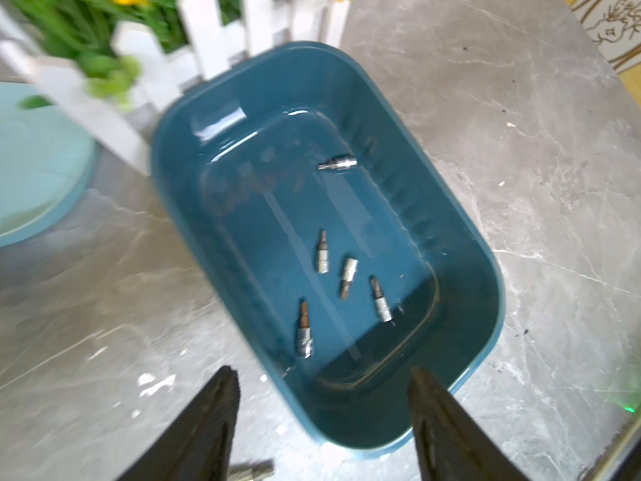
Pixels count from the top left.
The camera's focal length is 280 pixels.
Given the light blue dustpan at pixel <8, 162> and the white planter at pixel <307, 16>, which one is closer to the end-effector's fingertips?
A. the light blue dustpan
B. the white planter
B

Which is it in the photo: is the dark teal storage box at pixel <297, 109> up or down from the white planter at pixel <307, 16>?
A. down
B. up
A

Is the light blue dustpan at pixel <8, 162> found to the left or right of the dark teal storage box at pixel <297, 109> in this wrist-cam image?
A. right
B. left
B

